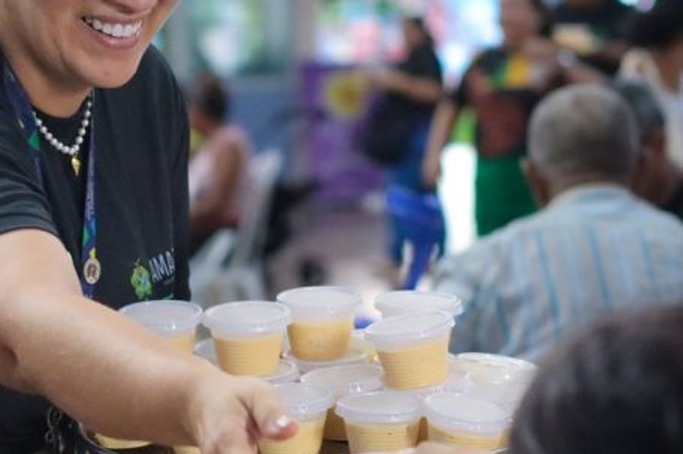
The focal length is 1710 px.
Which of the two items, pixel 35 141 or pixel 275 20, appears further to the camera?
pixel 275 20

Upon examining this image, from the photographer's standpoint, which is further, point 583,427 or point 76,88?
point 76,88

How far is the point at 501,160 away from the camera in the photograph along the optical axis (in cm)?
629

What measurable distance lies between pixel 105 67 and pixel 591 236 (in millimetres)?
2299

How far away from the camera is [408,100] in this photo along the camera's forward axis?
37.3 ft

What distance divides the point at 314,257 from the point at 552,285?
8.97m

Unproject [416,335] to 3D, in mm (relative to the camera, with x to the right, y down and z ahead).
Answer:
(94, 136, 2162)

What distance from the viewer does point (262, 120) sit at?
51.1 feet

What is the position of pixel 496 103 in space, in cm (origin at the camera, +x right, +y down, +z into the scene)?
(61, -49, 684)

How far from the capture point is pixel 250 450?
5.38ft

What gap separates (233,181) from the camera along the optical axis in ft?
29.4

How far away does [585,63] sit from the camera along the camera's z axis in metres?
7.55

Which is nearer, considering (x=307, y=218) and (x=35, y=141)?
(x=35, y=141)

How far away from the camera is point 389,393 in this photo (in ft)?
6.85

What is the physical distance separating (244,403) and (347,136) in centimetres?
1400

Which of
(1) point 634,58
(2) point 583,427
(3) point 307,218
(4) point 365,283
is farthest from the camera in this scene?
(3) point 307,218

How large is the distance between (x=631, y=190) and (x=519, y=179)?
1163 millimetres

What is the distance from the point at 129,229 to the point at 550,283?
198cm

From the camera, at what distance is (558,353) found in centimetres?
134

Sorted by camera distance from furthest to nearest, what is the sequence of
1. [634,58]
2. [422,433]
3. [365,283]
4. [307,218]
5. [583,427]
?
[307,218] → [365,283] → [634,58] → [422,433] → [583,427]

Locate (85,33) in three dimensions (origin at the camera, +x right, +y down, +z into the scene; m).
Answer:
(-0.31, -0.24, 2.10)

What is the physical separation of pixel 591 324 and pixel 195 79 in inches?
544

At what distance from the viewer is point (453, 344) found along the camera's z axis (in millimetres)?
4184
